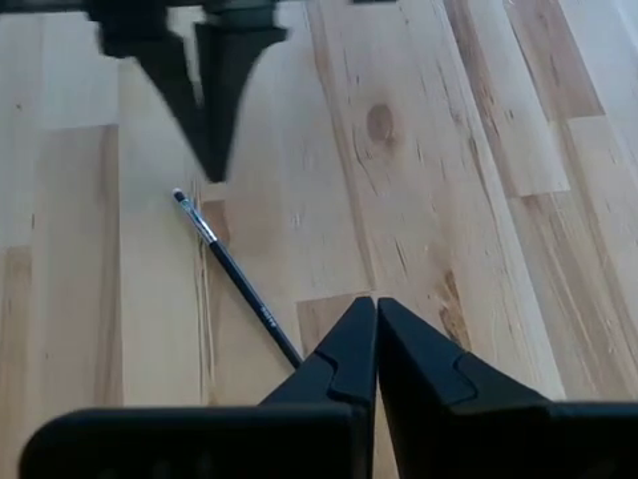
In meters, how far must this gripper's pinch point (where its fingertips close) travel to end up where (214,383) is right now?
0.14

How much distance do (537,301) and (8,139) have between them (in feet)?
1.02

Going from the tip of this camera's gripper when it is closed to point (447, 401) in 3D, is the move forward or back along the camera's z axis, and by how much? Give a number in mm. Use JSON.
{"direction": "back", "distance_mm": 49}

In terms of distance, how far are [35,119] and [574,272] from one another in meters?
0.32

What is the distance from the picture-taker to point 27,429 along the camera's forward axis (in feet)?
0.67

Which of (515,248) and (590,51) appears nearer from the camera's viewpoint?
(515,248)

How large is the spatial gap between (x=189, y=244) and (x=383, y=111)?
0.465ft

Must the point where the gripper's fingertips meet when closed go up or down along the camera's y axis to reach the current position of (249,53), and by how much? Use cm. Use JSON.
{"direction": "up", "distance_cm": 9.7}

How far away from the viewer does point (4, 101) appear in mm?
259

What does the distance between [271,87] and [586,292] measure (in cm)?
22.3

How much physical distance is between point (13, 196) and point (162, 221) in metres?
0.08

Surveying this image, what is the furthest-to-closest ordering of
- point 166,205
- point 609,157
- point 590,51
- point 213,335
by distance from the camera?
point 590,51 → point 609,157 → point 166,205 → point 213,335

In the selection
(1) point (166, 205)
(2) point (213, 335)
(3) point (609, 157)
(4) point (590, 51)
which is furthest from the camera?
(4) point (590, 51)

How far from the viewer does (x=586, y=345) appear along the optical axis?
22.7cm

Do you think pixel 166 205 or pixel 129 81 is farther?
pixel 129 81

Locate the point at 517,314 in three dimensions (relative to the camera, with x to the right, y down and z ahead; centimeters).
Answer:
(10.9, 4.1, 23.1)

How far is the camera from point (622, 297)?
0.775ft

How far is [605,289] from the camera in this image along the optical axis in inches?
9.34

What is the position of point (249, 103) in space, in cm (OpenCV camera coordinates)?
(-4.2, -8.3, 26.6)

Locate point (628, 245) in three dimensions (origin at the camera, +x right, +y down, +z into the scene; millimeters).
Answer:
(184, 4, 246)

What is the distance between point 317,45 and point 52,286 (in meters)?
0.21

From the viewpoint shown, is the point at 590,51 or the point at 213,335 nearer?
the point at 213,335

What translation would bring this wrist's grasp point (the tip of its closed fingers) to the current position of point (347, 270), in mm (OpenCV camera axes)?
(0, -1, 126)

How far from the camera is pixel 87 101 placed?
261 millimetres

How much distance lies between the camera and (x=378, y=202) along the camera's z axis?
0.25 meters

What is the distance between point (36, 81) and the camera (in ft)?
0.87

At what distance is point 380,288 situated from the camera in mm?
233
